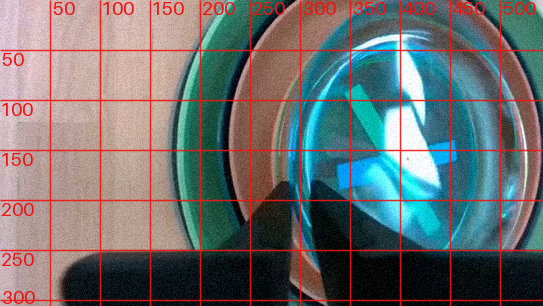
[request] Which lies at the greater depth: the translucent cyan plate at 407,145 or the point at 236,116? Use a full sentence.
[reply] Comparing the translucent cyan plate at 407,145 with the point at 236,116, the object at greater depth is the translucent cyan plate at 407,145.
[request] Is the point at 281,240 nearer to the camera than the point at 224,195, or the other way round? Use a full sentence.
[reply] Comparing the point at 224,195 and the point at 281,240, the smaller distance from the camera belongs to the point at 281,240.
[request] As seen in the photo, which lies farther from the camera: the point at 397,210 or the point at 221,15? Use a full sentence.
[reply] When the point at 397,210 and the point at 221,15 are compared by camera distance, the farther is the point at 397,210.
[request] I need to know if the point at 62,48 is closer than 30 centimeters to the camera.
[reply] yes
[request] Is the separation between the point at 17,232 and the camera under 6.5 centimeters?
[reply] no
